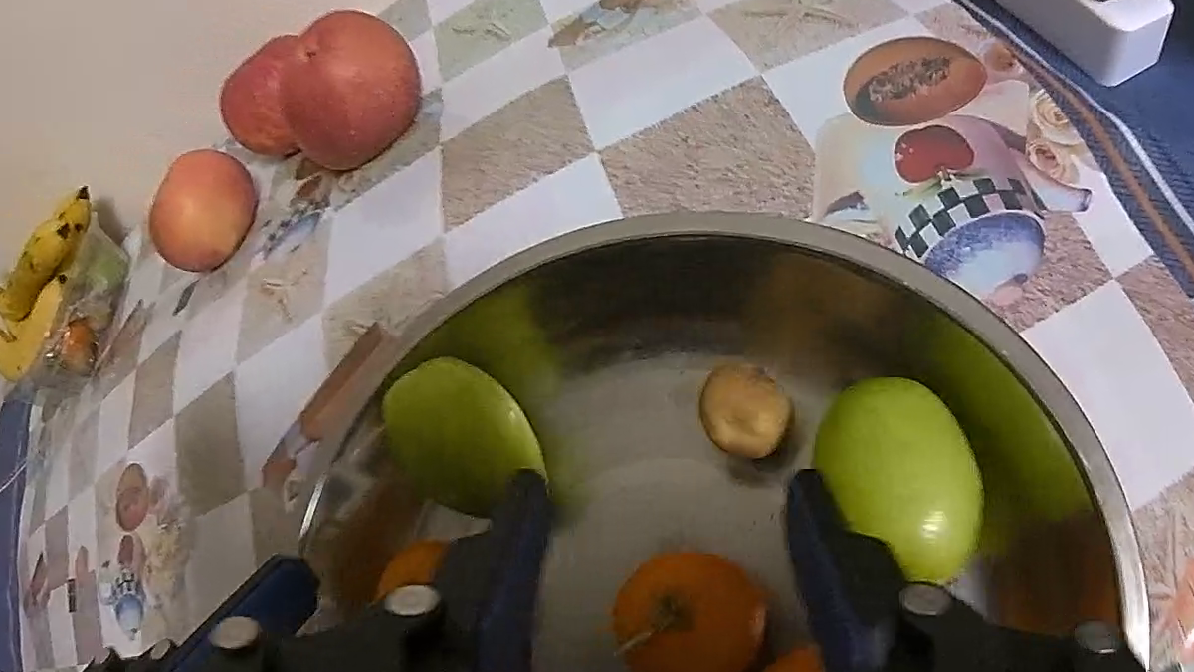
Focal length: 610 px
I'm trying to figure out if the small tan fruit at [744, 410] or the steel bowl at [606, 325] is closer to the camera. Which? The small tan fruit.
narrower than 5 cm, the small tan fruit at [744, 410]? Yes.
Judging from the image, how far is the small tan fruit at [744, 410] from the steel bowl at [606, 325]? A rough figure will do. 0.05 m.
